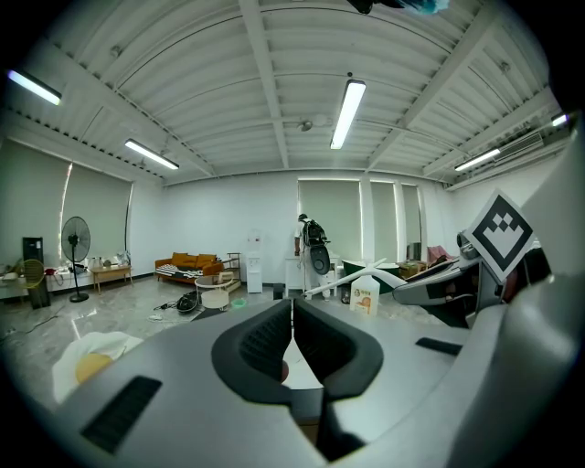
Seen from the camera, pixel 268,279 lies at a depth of 321.1 cm.
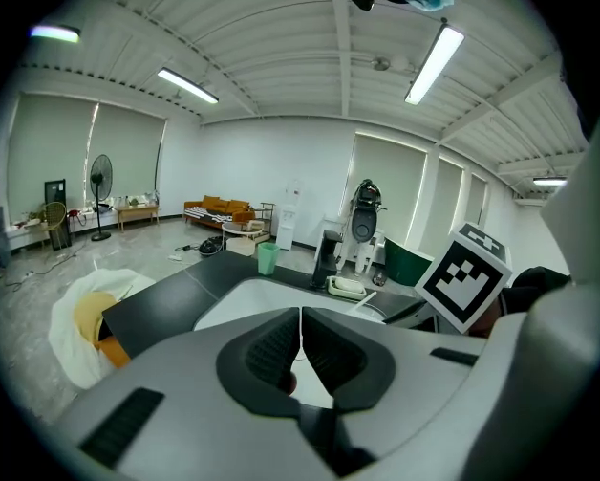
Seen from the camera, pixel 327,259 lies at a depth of 38.6 cm.
